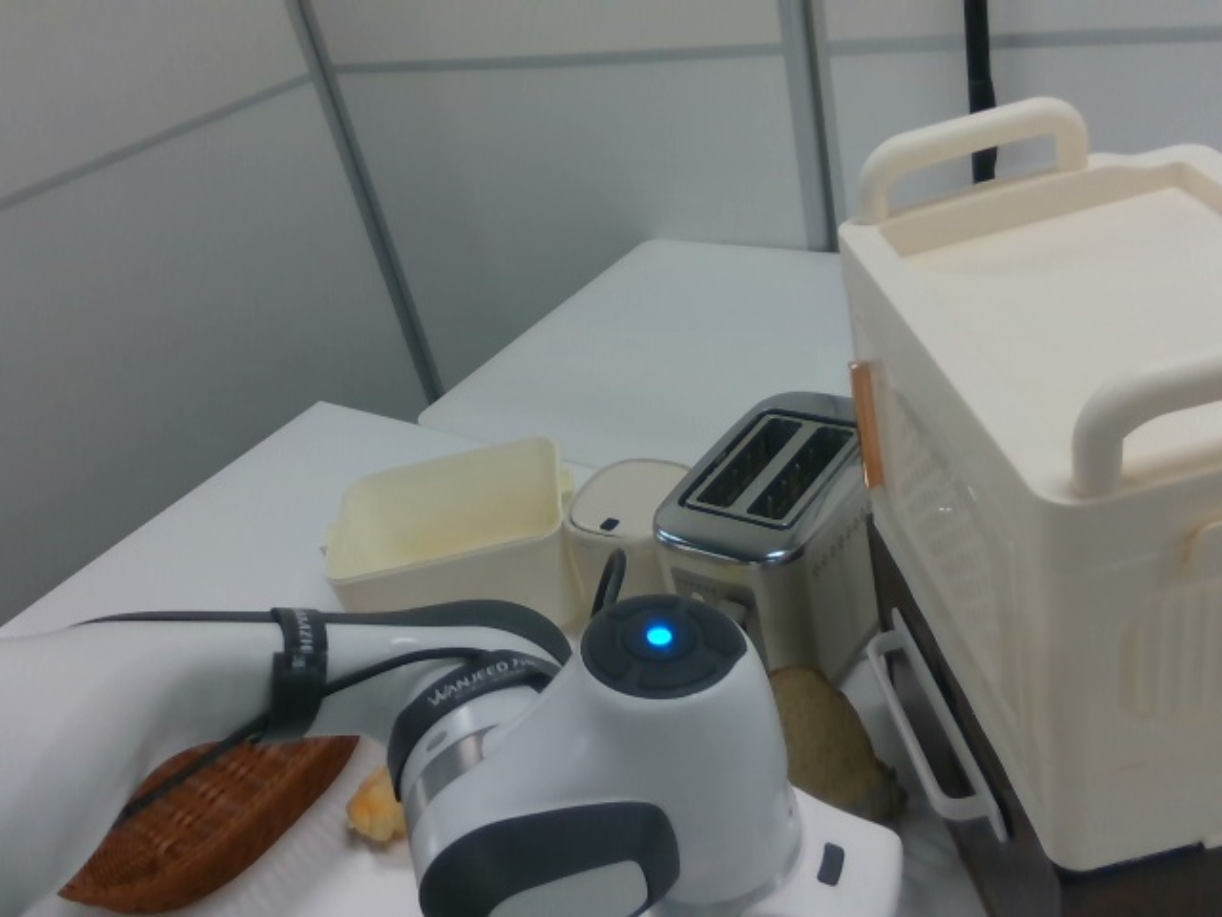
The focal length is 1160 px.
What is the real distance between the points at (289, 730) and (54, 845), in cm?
14.9
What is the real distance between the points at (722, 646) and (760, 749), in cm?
4.9
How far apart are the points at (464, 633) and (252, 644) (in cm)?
10.1
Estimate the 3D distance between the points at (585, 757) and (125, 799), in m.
0.186
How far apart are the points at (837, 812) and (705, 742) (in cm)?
13.8
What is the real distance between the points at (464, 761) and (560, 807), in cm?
5.0
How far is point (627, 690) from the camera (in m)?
0.476
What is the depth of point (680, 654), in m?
0.488
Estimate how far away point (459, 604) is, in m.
0.589
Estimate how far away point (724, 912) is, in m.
0.540
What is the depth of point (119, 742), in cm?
44.6
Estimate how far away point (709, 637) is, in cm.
49.6
